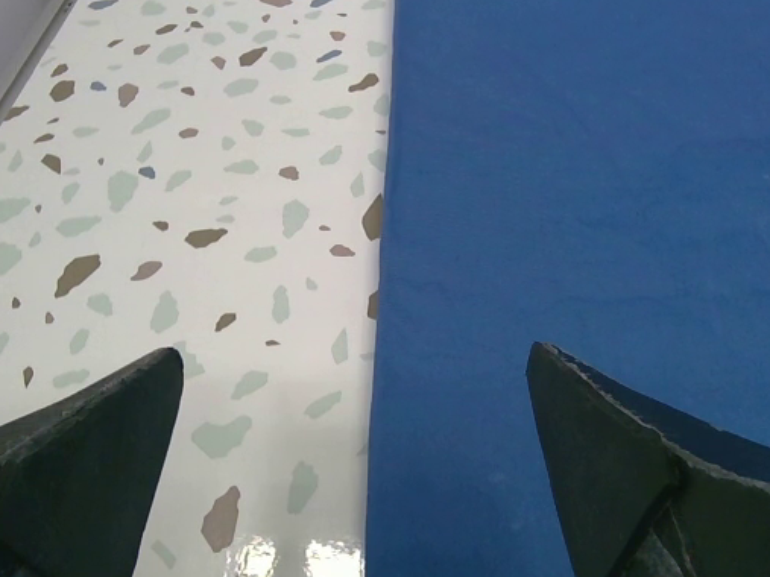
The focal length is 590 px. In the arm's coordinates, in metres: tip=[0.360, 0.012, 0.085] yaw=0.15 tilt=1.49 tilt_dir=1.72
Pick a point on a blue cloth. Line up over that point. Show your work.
Blue cloth: at (627, 164)
Where the gripper would land: (381, 455)
Offset right in the image: about 0.116 m
Offset up in the image: about 0.131 m
Image right, in the arm's axes = (cos(yaw), sin(yaw)) = (cos(0.15), sin(0.15)) = (0.989, 0.149)
Image up, in the arm's axes = (-sin(yaw), cos(yaw)) = (-0.149, 0.989)
Move = offset right * image right + offset up * image up = 0.116 * (0.989, 0.149) + 0.131 * (-0.149, 0.989) = (0.095, 0.147) m
New position = tip + move = (0.360, 0.012) + (0.095, 0.147) = (0.455, 0.159) m
Length of the move = sqrt(0.095^2 + 0.147^2) = 0.175 m
Lined up before the move (within 0.02 m)? 0.175 >= 0.02, so no
